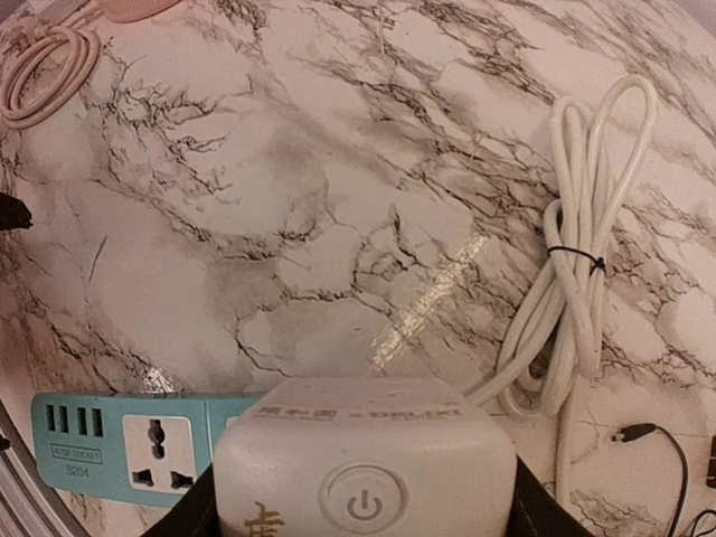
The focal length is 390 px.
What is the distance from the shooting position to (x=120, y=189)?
0.199m

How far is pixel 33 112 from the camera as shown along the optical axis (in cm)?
21.4

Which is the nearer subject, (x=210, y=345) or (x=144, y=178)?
(x=210, y=345)

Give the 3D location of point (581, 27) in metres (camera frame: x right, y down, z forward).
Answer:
(0.189, -0.194, 0.233)

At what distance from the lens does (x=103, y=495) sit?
0.128m

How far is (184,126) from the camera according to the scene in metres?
0.208

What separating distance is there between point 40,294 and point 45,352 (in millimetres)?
36

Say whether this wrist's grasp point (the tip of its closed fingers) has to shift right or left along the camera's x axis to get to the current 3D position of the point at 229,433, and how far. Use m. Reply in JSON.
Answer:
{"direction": "left", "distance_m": 0.022}

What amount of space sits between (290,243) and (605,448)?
0.655ft

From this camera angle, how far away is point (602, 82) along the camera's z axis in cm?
21.7

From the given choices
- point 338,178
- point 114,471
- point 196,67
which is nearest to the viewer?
point 114,471

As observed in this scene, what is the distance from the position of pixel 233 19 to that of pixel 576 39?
0.261 meters

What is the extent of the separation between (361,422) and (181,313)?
0.470 feet

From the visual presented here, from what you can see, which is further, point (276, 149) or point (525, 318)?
point (276, 149)

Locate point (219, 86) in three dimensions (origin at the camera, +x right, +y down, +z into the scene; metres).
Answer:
(-0.081, -0.112, 0.216)

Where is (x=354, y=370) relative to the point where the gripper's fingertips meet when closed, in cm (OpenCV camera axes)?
(0.1, -0.4, 7.9)

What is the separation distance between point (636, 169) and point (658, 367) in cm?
11.4

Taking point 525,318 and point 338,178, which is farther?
point 338,178

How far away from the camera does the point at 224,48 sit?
225 mm

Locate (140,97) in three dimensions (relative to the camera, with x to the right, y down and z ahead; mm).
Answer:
(-139, -112, 216)

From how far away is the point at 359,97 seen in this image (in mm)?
210

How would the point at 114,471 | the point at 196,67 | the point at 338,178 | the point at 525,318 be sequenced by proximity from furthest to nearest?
1. the point at 196,67
2. the point at 338,178
3. the point at 525,318
4. the point at 114,471

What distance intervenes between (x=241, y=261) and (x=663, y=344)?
24.3 cm

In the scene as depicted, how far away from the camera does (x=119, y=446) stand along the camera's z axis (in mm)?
135

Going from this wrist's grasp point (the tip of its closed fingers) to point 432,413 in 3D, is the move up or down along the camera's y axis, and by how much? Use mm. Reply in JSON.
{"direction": "up", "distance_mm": 23}

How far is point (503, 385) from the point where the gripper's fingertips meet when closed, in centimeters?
9.2

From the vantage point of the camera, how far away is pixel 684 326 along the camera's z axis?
0.567ft
